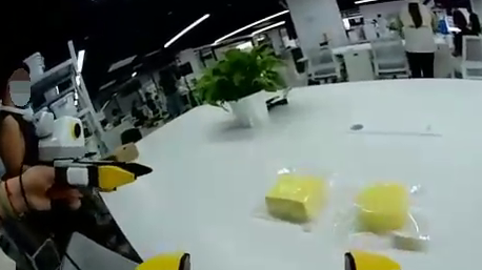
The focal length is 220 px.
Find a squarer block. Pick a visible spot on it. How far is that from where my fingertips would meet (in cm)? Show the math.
Where the fingertips would meet: at (285, 248), depth ~ 12.8 cm
Squarer block: at (295, 196), depth ~ 36.5 cm
Ahead = object depth - fingertip depth = 36.5 - 12.8 = 23.7 cm
Right of the fingertips ~ 3.6 cm
Down from the fingertips ~ 0.9 cm
Distance = sqrt(ahead**2 + right**2 + down**2) = sqrt(23.7**2 + 3.6**2 + 0.9**2) = 24.0 cm
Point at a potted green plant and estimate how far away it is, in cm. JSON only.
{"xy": [242, 81], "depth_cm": 79.2}
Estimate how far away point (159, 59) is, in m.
5.003
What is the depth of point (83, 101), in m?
1.633
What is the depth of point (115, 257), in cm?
30.6
